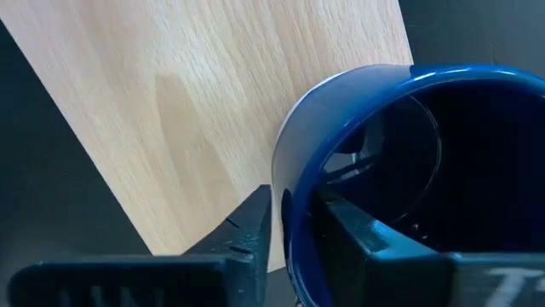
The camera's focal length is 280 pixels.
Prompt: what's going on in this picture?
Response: a close-up from a gripper camera shows black gripper fingers at the rim of a shiny dark blue mug, with a light wooden surface and a dark background behind it.

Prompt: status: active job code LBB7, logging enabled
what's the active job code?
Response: LBB7

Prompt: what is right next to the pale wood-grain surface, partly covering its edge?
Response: a blue mug

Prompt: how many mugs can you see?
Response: there's one mug.

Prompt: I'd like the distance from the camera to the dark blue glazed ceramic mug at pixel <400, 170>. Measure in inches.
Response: 6.7 inches

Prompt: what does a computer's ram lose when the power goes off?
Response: the data stored in it

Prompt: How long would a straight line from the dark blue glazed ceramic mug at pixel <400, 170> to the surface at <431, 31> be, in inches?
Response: 4.3 inches

